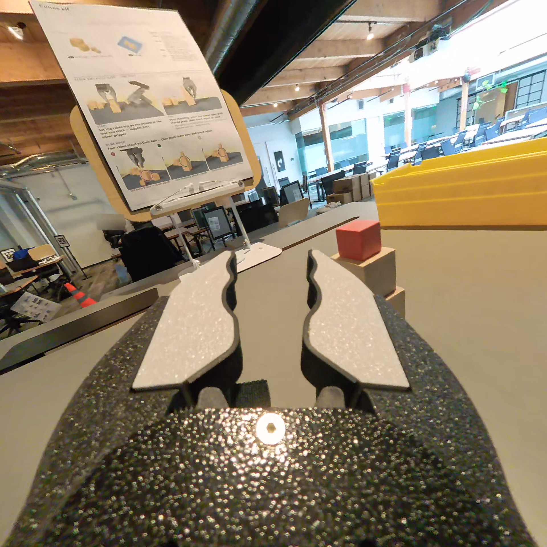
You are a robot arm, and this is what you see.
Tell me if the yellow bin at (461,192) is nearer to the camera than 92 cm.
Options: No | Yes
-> Yes
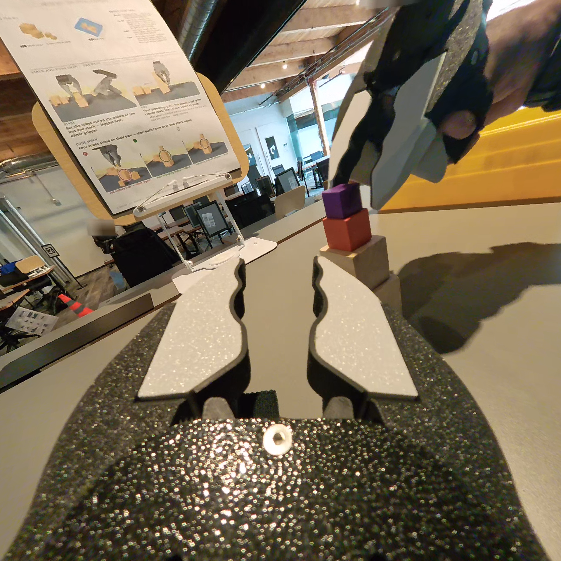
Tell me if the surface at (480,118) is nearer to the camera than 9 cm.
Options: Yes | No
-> No
